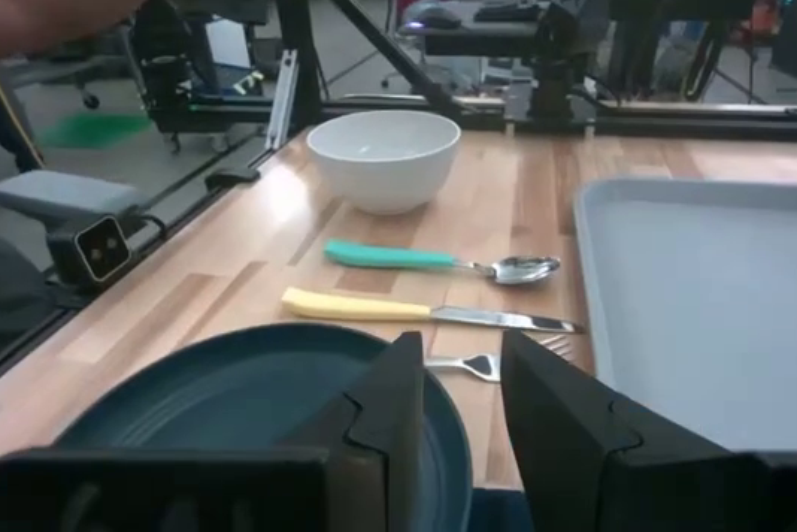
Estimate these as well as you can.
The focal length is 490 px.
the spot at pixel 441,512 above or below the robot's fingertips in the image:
below
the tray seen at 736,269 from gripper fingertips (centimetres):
38
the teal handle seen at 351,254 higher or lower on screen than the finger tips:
higher
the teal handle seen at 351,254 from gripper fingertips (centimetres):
31
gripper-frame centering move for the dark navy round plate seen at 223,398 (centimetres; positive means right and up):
-12, -11
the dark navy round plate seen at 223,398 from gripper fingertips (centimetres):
21
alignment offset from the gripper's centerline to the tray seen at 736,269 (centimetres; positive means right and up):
25, -9
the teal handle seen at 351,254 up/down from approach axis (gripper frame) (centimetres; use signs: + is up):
-8
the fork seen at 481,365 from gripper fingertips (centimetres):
21
